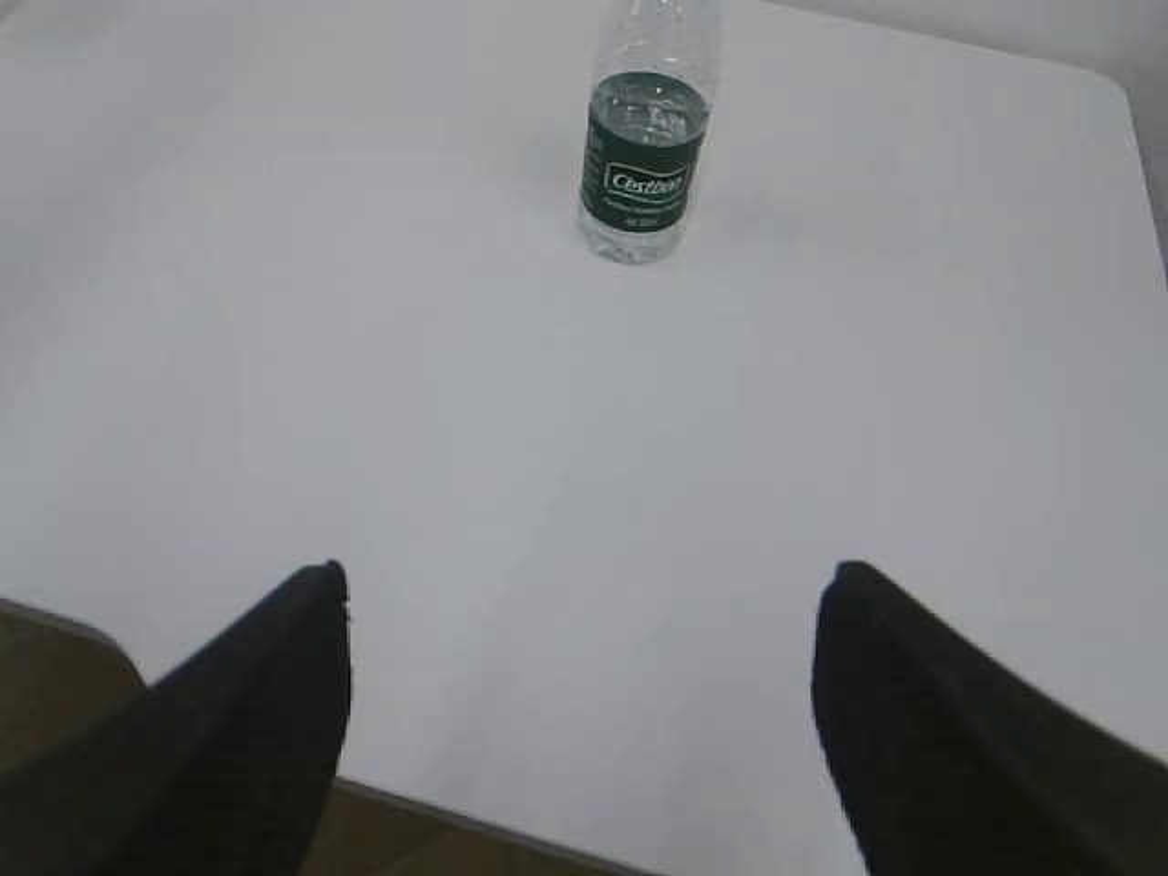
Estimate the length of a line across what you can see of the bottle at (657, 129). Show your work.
Real span ≈ 5.8 cm
Edges: (587, 116), (706, 138)
Span in the image = √((706 - 587)² + (138 - 116)²) = 121 px
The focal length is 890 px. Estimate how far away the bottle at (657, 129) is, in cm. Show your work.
Depth = focal length · real span / span in the image = 890 · 5.8 / 121 = 42.7 cm
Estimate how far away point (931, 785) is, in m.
0.088
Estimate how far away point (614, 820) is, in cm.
31.4
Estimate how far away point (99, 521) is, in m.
0.365
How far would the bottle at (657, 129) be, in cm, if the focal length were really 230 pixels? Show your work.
Depth = focal length · real span / span in the image = 230 · 5.8 / 121 = 11.0 cm
